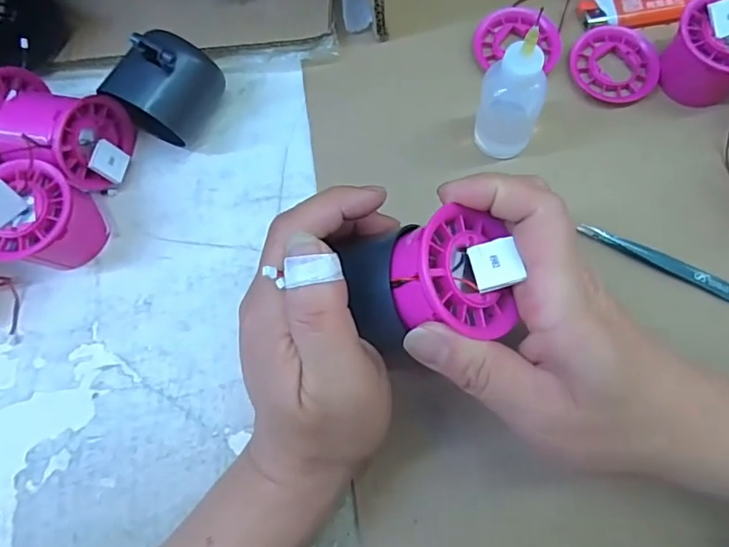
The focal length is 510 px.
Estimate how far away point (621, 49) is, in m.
0.332
